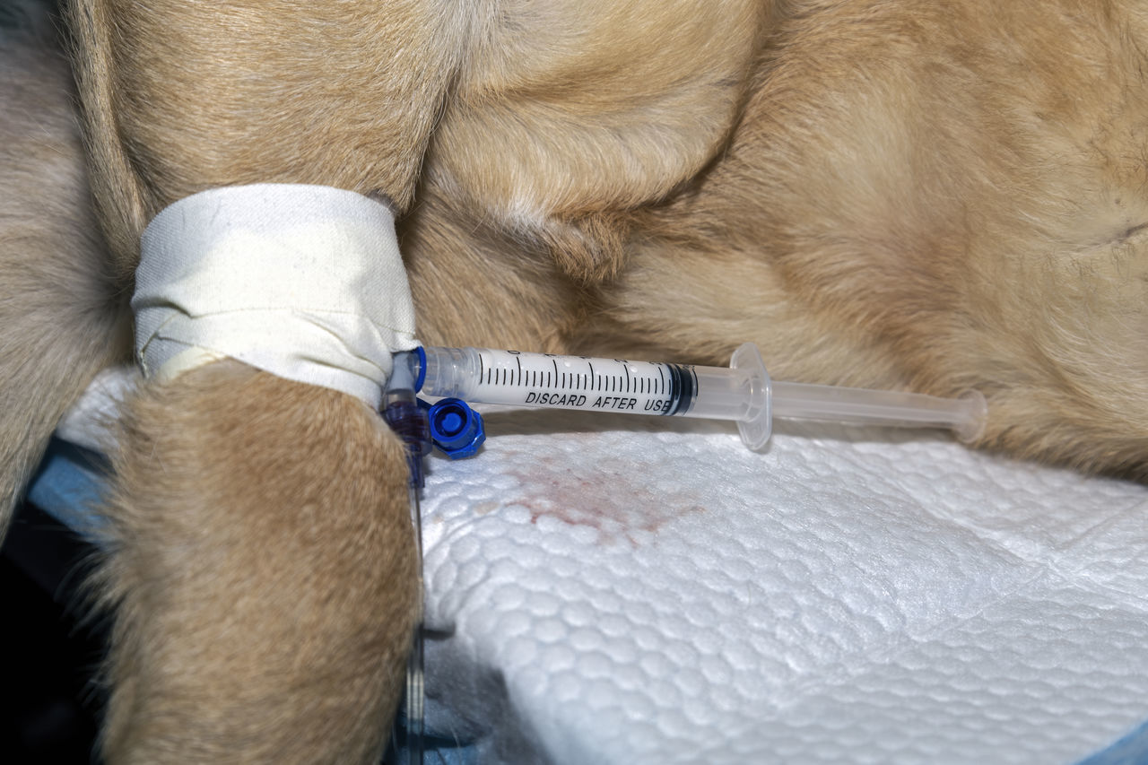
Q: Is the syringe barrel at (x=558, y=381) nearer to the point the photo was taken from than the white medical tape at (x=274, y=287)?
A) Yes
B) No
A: B)
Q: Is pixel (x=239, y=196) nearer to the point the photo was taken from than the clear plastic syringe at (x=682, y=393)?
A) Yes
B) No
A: A)
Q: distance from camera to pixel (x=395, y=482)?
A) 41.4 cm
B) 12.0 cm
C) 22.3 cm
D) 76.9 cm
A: C)
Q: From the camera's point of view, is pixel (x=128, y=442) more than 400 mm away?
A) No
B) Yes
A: A)
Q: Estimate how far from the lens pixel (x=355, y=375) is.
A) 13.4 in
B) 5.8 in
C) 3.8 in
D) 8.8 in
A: D)
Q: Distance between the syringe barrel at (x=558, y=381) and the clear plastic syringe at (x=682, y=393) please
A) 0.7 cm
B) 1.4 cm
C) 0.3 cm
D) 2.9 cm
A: D)
